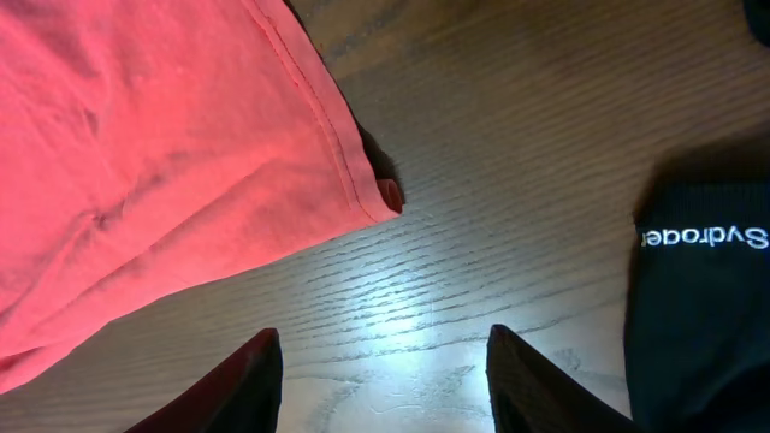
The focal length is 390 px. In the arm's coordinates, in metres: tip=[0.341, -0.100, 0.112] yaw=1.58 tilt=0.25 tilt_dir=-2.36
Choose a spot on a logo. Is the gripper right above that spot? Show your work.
Logo: at (712, 236)
Spot straight below the gripper: (422, 222)
Error right in the image ≈ 0.131 m
Error up in the image ≈ 0.007 m (measured parallel to the ground, though from here the point appears below the landing spot)
Image right, in the arm's axes = (cos(yaw), sin(yaw)) = (cos(1.58), sin(1.58)) = (-0.009, 1.000)
Image up, in the arm's axes = (-sin(yaw), cos(yaw)) = (-1.000, -0.009)
Move = error right * image right + error up * image up = 0.131 * (-0.009, 1.000) + 0.007 * (-1.000, -0.009) = (-0.008, 0.131) m
New position = tip + move = (0.341, -0.100) + (-0.008, 0.131) = (0.333, 0.031) m
Length of the move = sqrt((-0.008)^2 + 0.131^2) = 0.131 m
Lined up (within 0.02 m)? 0.131 >= 0.02, so no
